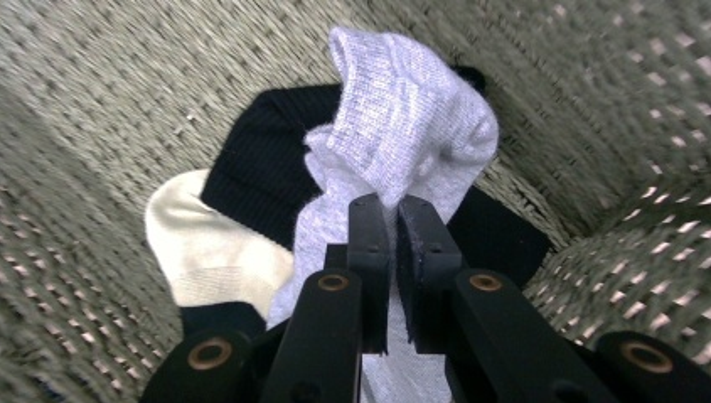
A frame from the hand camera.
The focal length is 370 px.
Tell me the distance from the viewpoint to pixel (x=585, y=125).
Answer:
17.8 centimeters.
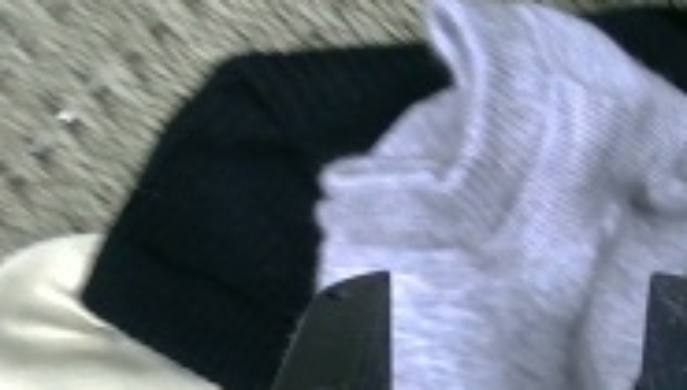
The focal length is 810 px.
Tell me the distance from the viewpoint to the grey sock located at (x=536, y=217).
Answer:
14.1 centimeters.
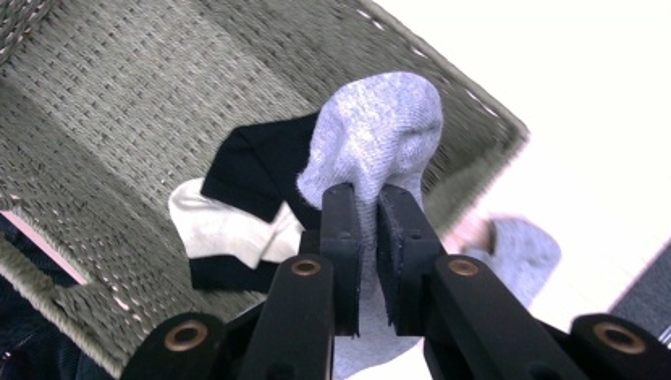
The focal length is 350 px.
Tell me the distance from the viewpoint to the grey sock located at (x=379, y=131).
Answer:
10.6 centimeters.
